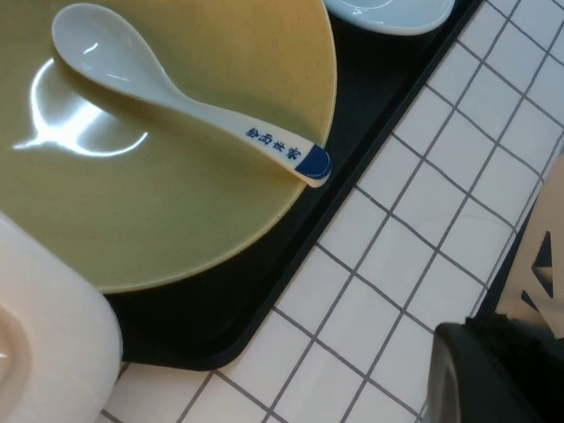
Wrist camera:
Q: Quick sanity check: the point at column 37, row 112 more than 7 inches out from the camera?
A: yes
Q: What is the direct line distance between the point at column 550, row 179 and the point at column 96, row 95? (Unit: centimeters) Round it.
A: approx. 31 centimeters
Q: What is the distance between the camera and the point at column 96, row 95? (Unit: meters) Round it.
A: approx. 0.31 meters
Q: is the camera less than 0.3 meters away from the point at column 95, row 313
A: yes
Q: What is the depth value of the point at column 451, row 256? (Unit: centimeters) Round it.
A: approx. 37 centimeters
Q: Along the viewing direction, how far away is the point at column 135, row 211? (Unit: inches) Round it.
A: approx. 11 inches
